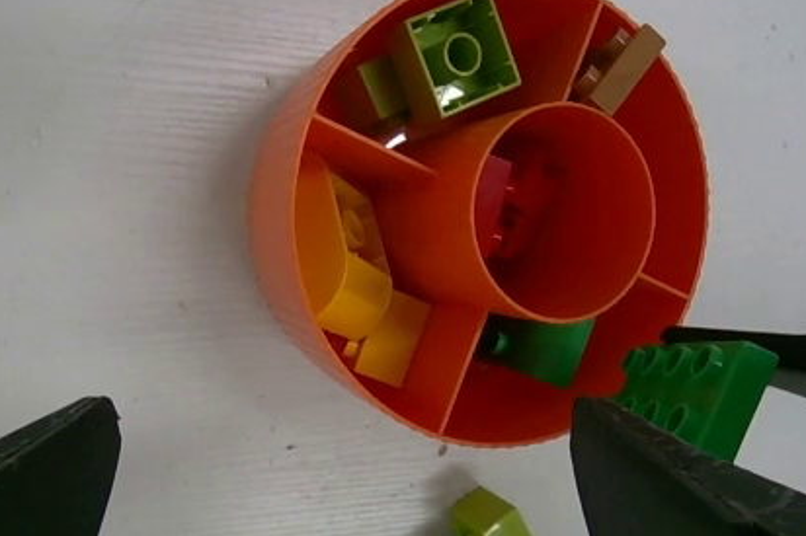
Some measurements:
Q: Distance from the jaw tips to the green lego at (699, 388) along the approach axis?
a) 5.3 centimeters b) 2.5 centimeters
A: b
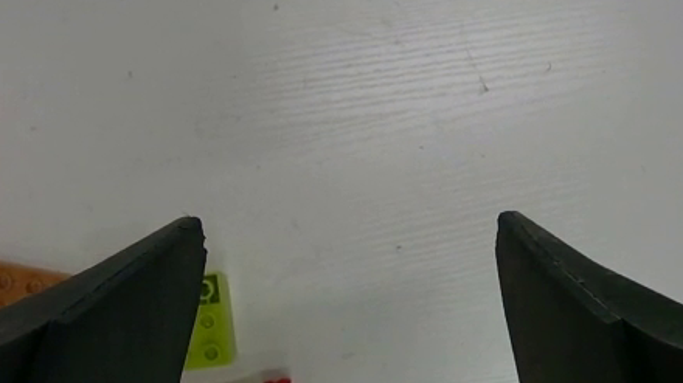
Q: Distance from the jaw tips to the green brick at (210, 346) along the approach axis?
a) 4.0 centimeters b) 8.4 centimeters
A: a
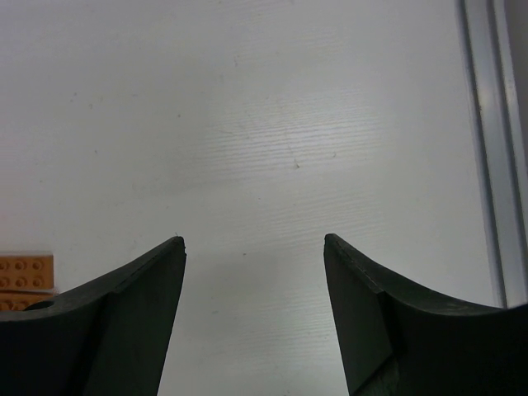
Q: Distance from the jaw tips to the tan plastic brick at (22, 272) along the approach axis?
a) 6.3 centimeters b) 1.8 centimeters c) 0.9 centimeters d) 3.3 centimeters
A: a
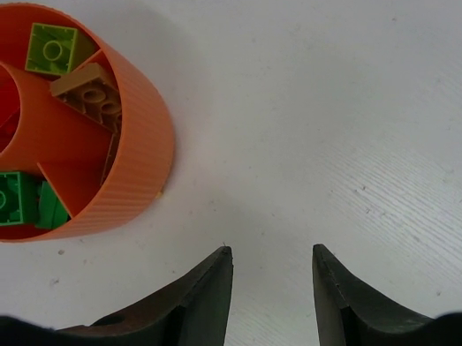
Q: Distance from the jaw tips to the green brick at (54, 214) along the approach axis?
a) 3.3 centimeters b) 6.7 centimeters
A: b
